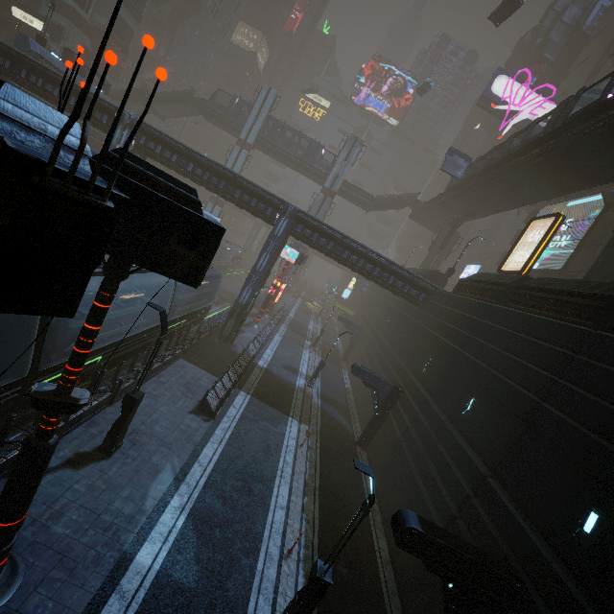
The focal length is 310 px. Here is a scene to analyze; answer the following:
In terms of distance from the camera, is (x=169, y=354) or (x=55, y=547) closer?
(x=55, y=547)

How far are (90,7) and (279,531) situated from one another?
7286cm

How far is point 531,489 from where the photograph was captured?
365 inches

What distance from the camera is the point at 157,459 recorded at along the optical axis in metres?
11.8

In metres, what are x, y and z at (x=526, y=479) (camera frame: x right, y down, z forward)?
(6.86, 5.39, 9.60)

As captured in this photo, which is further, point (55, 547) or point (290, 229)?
point (290, 229)

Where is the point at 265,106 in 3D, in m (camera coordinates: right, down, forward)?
(-5.94, -28.62, 43.72)

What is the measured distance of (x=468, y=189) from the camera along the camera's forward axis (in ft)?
104

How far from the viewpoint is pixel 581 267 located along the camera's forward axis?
27.1 metres

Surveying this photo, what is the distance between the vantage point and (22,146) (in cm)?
227

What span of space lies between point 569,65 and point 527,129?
6661 cm

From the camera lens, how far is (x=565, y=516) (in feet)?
26.6

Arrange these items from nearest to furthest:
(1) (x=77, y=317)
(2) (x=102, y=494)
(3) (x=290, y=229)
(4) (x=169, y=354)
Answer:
(2) (x=102, y=494), (1) (x=77, y=317), (4) (x=169, y=354), (3) (x=290, y=229)

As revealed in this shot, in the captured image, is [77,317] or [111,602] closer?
[111,602]

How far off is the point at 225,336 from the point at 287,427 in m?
9.64

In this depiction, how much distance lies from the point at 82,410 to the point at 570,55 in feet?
332

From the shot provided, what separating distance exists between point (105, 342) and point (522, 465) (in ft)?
56.1

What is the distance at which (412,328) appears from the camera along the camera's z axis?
24.0 m

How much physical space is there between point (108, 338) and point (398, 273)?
18.8 meters

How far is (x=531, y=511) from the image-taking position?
8969 millimetres

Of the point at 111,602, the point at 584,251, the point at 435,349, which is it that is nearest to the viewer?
the point at 111,602

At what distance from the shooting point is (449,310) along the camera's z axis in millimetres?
19703

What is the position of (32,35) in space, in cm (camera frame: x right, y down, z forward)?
(-4127, -4084, 4609)
